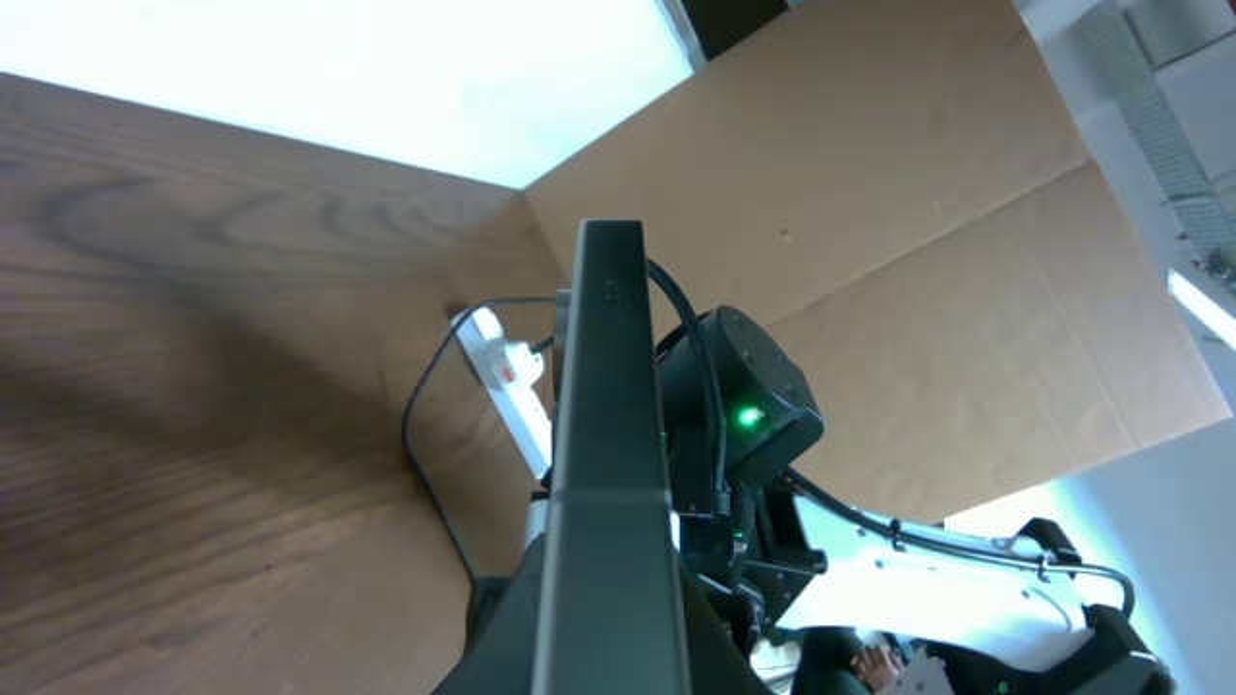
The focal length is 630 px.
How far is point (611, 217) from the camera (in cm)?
106.1
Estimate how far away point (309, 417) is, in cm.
46.1
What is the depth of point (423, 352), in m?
0.631
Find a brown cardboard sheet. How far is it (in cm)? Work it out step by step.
Position in the image: (1001, 363)
Opposite edges: (916, 249), (1035, 483)
Apparent size = √((1035 - 916)² + (483 - 249)²) = 263 px
Physical size ≈ 39.2 cm
Depth = focal length × physical size / apparent size = 630 × 39.2 / 263 = 93.9 cm
